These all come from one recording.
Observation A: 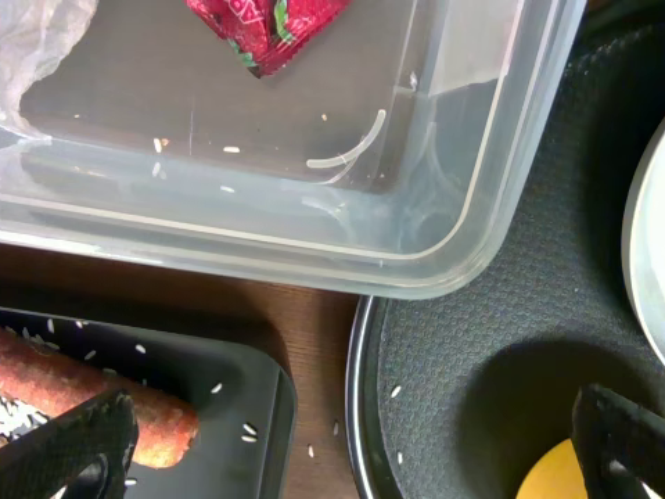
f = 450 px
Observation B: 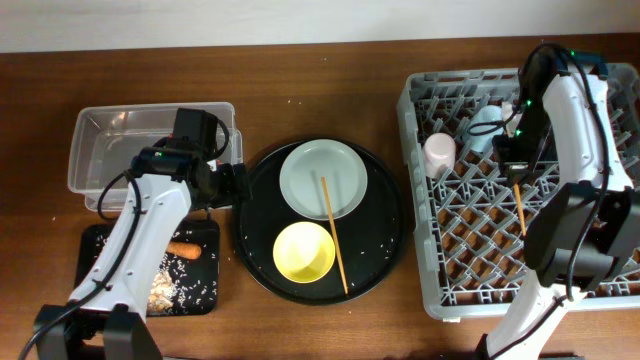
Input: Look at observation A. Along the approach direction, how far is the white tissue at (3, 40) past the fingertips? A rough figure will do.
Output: About 4 inches
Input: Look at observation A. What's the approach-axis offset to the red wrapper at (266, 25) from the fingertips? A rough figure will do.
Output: About 4 inches
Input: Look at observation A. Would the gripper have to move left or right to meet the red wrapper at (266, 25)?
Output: Left
